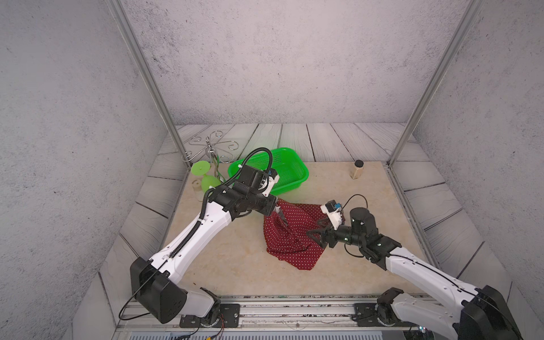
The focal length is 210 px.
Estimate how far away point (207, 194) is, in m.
0.531
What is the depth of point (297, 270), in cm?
84.8
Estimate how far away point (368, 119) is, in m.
1.067
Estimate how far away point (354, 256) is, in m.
0.715
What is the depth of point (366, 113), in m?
1.041
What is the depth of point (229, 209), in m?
0.505
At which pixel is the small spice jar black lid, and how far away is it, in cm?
(355, 174), 112.4 cm
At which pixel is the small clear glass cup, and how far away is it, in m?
(197, 186), 0.999 m
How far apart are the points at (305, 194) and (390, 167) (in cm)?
57.4
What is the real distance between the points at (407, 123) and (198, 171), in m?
1.011
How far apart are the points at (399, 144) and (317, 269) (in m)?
0.798
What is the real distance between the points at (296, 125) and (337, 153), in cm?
31.2
